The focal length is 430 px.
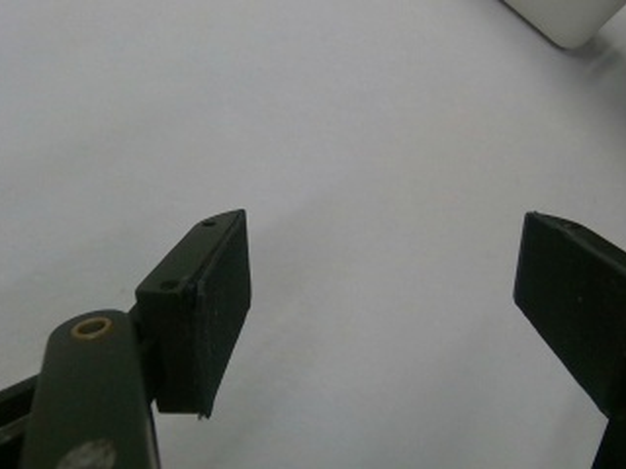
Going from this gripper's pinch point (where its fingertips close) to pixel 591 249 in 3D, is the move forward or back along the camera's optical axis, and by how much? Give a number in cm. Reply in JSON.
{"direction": "back", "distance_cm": 3.2}

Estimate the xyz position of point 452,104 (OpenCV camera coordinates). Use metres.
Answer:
(0.089, -0.083, 0.265)

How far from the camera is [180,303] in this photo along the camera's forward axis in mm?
69

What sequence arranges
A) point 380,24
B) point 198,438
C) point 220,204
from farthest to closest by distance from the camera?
point 380,24 > point 220,204 > point 198,438

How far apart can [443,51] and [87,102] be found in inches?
8.83

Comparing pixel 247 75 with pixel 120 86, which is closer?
pixel 120 86

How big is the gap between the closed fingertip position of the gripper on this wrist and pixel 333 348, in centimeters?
7.4

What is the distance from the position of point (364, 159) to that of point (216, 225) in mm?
141

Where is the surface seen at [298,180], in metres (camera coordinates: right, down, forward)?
(-0.007, -0.026, 0.204)

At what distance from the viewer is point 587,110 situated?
1.016ft

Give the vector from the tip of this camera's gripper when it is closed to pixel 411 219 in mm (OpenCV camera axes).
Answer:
(33, -9, 101)

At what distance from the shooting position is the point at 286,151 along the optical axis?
0.210 meters

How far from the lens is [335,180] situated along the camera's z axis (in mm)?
210

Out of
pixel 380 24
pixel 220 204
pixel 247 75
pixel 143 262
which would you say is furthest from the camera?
pixel 380 24

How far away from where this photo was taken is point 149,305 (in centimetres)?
7.0

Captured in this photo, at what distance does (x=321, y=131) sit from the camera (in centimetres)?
22.3

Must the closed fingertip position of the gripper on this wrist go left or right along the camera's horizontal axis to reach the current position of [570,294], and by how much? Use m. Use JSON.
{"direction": "right", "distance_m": 0.036}

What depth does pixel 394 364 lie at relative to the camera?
173 mm

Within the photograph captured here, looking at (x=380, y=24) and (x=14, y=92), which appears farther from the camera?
(x=380, y=24)

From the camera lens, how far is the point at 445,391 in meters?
0.174

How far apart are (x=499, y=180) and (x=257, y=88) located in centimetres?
14.8

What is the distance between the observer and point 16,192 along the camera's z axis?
16.5 cm

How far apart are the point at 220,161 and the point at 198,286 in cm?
13.3

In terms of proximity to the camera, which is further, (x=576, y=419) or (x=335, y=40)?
(x=335, y=40)

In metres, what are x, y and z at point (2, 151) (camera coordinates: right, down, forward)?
(-0.119, -0.032, 0.171)

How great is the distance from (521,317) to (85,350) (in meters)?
0.196

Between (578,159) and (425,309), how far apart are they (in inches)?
7.05
